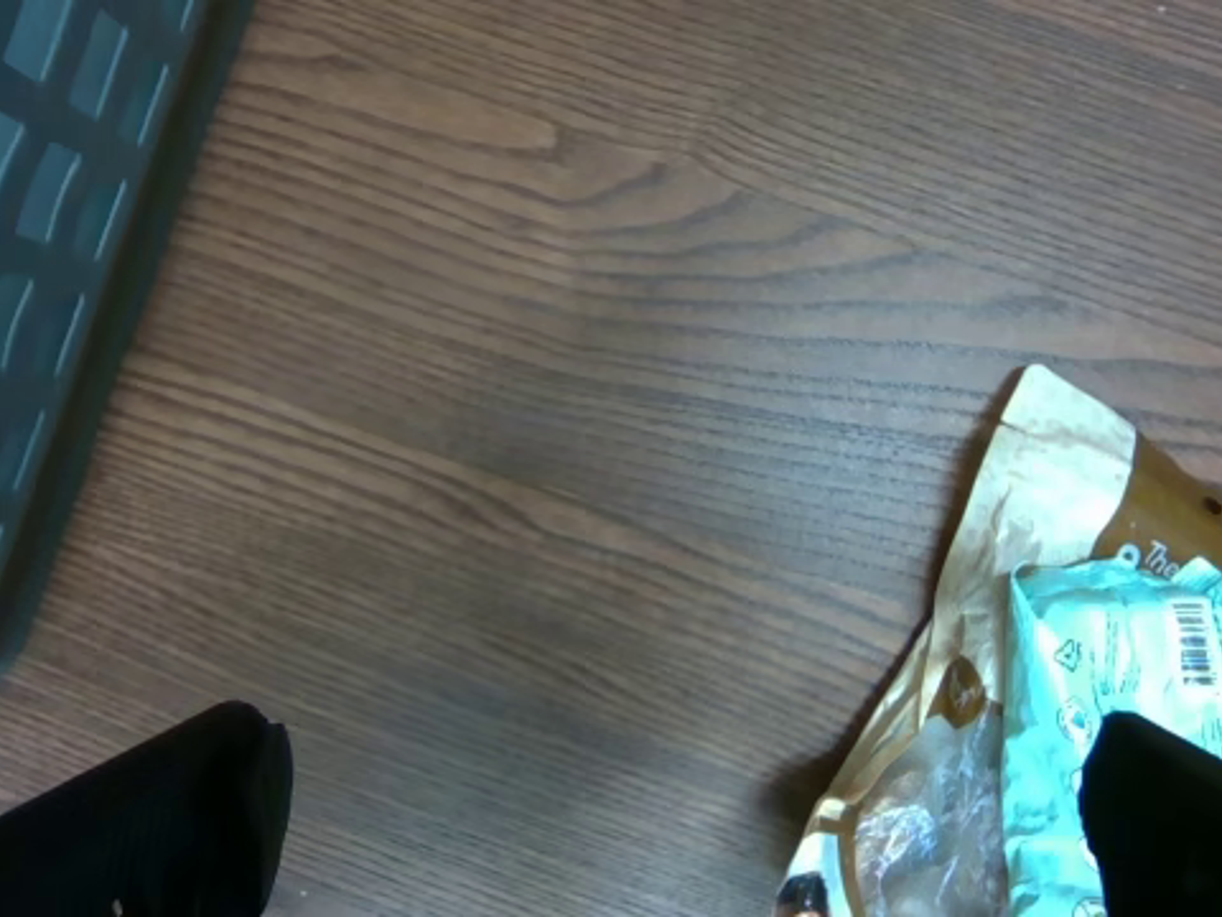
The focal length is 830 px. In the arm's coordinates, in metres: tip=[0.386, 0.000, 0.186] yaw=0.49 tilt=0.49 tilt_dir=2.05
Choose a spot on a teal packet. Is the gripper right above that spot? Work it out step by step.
Teal packet: pixel (1121, 635)
Spot straight below the gripper: (664, 576)
Gap right in the image: about 0.132 m
Gap up in the image: about -0.012 m
Image right, in the arm's axes = (cos(yaw), sin(yaw)) = (cos(0.49), sin(0.49)) = (0.882, 0.471)
Image up, in the arm's axes = (-sin(yaw), cos(yaw)) = (-0.471, 0.882)
Move = gap right * image right + gap up * image up = 0.132 * (0.882, 0.471) + (-0.012) * (-0.471, 0.882) = (0.122, 0.052) m
Target = tip + move = (0.386, 0.000) + (0.122, 0.052) = (0.508, 0.052) m
Distance to move = sqrt(0.122^2 + 0.052^2) = 0.133 m
Lined up (within 0.02 m)? 0.133 >= 0.02, so no
